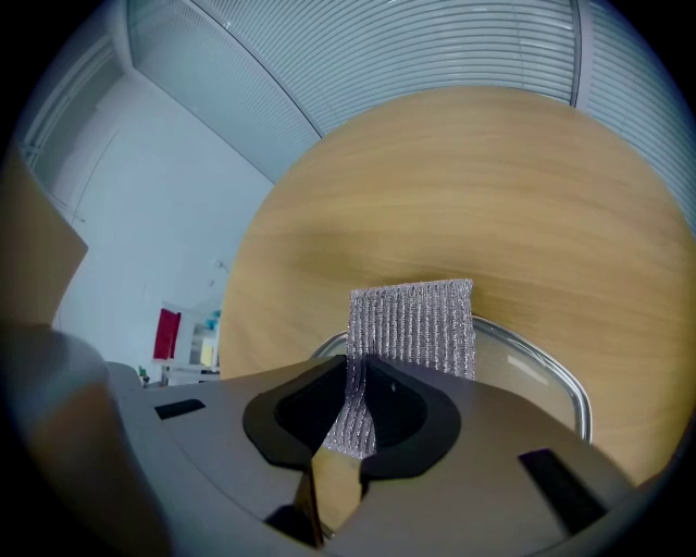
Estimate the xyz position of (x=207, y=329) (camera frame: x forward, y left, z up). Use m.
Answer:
(0.907, 1.059, -0.365)

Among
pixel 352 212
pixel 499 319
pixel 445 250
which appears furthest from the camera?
pixel 352 212

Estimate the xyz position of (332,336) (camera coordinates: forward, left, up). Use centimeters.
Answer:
(16.4, 2.4, -6.1)

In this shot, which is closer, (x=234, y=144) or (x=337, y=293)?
(x=337, y=293)

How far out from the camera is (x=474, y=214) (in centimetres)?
13.9

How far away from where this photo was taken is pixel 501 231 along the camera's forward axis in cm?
12.1

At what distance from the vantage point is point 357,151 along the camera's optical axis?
29.2 centimetres

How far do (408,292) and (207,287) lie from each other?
227.6cm

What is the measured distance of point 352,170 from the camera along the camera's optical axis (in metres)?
0.267

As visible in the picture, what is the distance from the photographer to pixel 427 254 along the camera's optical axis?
14.9 centimetres

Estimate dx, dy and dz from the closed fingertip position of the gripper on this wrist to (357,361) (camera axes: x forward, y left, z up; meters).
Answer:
(0.004, -0.008, -0.007)

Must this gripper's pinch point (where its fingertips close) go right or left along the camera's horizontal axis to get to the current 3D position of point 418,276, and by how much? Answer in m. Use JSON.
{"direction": "right", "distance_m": 0.065}

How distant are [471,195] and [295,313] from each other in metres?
0.253

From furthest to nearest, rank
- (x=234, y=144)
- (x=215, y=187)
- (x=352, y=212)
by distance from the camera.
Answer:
(x=215, y=187), (x=234, y=144), (x=352, y=212)

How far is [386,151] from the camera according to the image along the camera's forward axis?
24.5 cm

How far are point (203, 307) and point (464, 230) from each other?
2474 millimetres

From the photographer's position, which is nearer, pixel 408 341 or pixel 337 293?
pixel 408 341

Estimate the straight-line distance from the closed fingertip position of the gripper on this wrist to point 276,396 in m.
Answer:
0.056

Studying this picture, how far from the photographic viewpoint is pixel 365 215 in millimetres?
205

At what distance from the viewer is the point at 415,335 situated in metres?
0.108

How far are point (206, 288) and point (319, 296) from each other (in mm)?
2172

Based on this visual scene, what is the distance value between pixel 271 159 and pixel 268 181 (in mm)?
447

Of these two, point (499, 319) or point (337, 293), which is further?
point (337, 293)

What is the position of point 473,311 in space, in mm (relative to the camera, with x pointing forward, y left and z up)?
(113, -95, -27)

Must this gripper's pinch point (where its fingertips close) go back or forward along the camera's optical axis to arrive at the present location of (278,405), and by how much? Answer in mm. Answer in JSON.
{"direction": "back", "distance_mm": 52}

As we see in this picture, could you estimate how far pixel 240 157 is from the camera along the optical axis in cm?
115.6

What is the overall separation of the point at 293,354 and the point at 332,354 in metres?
0.058
